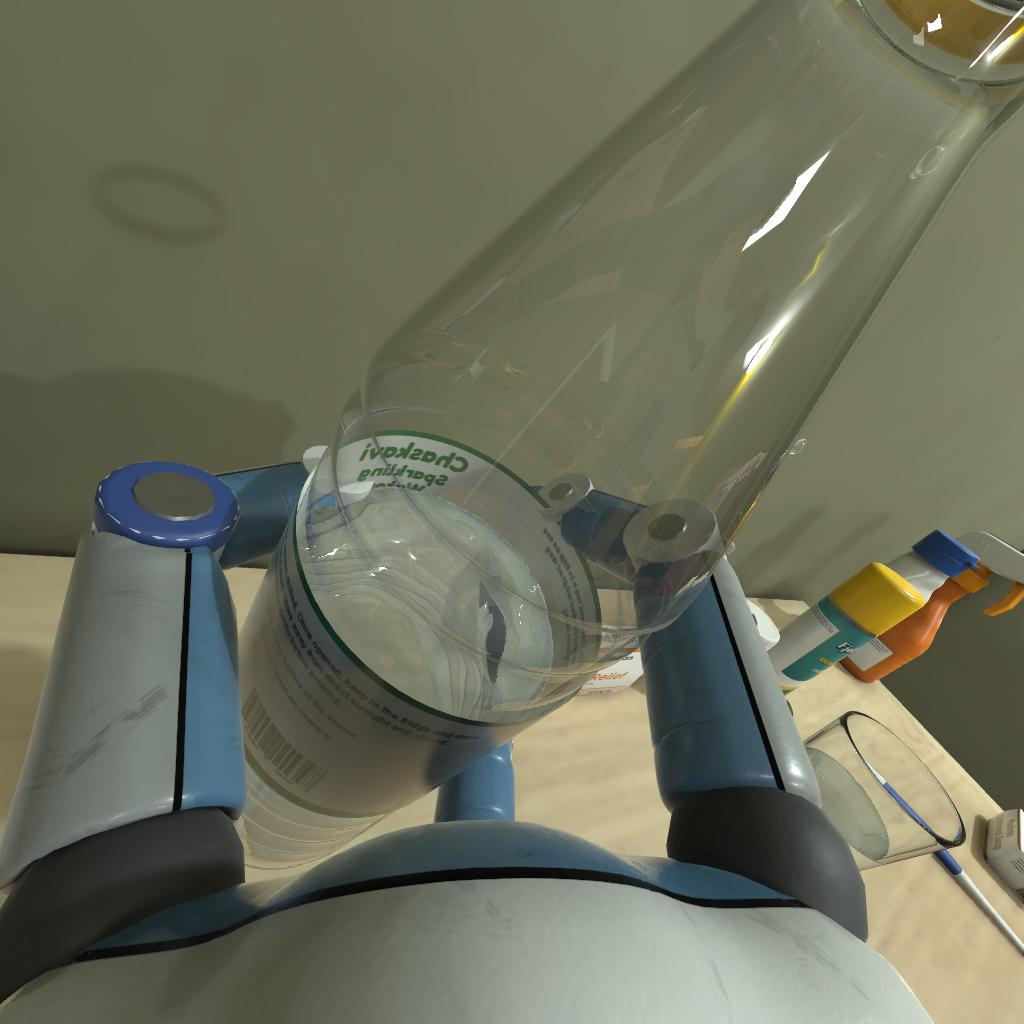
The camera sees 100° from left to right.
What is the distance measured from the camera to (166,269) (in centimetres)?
16.5

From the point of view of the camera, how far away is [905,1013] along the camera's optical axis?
3.2 centimetres

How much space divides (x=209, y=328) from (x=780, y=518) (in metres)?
0.521

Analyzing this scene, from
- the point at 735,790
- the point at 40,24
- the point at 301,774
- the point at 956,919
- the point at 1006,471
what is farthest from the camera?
the point at 1006,471

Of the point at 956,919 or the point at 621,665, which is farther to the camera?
the point at 956,919

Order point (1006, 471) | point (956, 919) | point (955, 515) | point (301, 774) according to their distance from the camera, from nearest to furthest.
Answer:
point (301, 774)
point (956, 919)
point (1006, 471)
point (955, 515)

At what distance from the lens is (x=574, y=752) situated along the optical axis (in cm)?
28.4

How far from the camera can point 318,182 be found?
16.2 cm

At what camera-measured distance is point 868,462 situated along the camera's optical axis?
451mm

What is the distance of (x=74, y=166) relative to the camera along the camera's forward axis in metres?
0.140

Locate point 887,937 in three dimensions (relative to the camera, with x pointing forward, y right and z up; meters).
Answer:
(0.291, 0.254, -0.288)

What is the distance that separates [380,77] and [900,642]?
71.5 cm

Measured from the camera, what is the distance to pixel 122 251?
0.516ft

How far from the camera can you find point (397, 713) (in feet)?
0.187

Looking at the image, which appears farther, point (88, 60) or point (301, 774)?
point (88, 60)

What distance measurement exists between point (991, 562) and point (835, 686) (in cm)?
21.6

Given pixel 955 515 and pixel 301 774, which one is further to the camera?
pixel 955 515

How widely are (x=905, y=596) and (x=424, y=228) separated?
424 mm

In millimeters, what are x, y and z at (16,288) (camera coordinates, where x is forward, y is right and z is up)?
(155, -179, 81)

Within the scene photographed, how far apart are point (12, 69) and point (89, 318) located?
0.071m

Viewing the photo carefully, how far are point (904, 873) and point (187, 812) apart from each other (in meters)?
0.525

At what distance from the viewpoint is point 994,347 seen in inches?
15.05

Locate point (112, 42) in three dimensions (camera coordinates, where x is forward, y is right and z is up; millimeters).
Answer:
(126, -118, 138)
